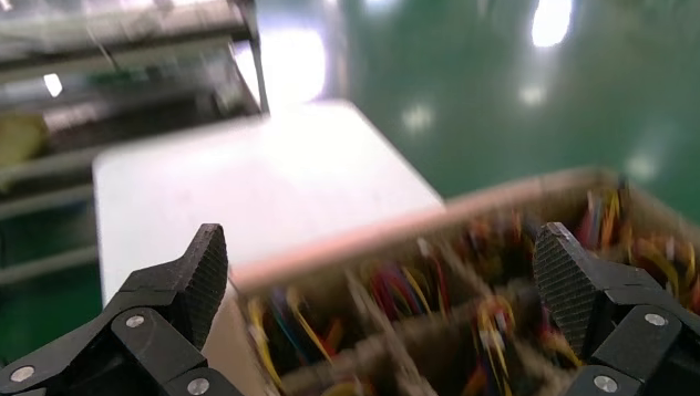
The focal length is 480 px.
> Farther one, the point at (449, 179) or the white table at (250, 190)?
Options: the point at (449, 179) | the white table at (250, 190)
the point at (449, 179)
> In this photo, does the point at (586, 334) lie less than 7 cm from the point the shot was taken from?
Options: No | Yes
No
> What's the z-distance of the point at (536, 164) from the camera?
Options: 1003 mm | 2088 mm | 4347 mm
2088 mm
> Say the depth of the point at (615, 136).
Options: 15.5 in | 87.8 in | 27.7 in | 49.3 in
87.8 in
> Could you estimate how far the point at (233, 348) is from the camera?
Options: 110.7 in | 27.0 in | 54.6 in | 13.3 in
13.3 in
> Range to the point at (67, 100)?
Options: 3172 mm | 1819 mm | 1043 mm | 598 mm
1819 mm
